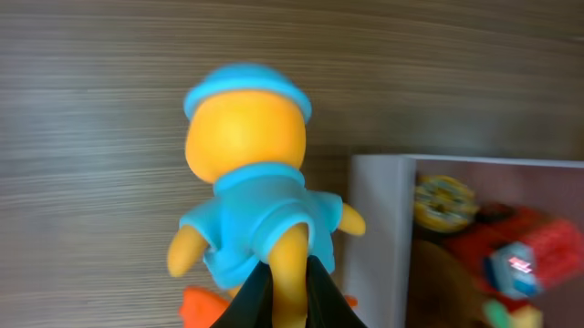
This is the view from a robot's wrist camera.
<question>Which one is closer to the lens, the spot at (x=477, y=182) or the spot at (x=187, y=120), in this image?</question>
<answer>The spot at (x=187, y=120).</answer>
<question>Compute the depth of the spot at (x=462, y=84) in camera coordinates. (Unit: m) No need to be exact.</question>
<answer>0.30 m.</answer>
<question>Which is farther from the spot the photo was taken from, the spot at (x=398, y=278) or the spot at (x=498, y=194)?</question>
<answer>The spot at (x=498, y=194).</answer>
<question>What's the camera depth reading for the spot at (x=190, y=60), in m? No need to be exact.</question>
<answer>0.25 m.</answer>
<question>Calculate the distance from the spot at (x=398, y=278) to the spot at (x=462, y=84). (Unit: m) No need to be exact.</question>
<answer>0.21 m.</answer>
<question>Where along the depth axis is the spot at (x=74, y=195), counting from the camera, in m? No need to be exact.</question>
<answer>0.24 m.</answer>
